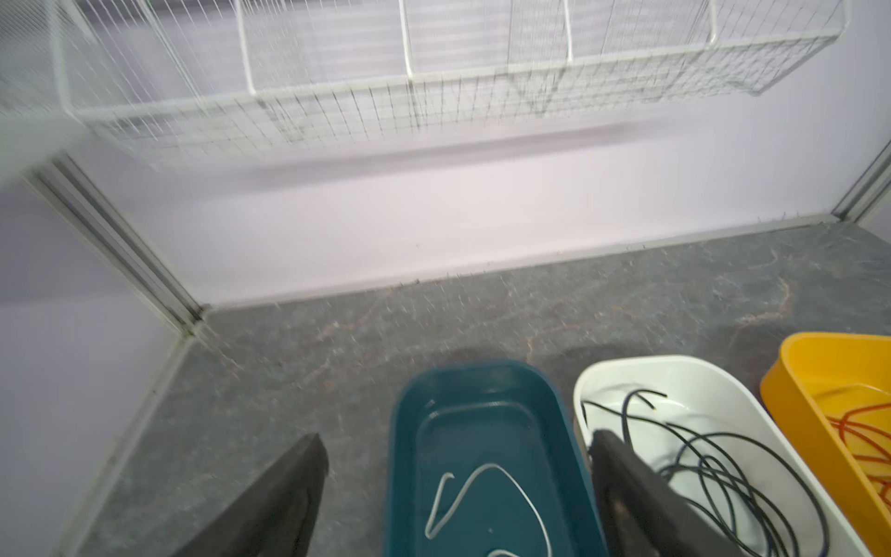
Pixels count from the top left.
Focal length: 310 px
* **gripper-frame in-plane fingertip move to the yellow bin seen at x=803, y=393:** Right 32 cm and down 13 cm.
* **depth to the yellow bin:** 28 cm.
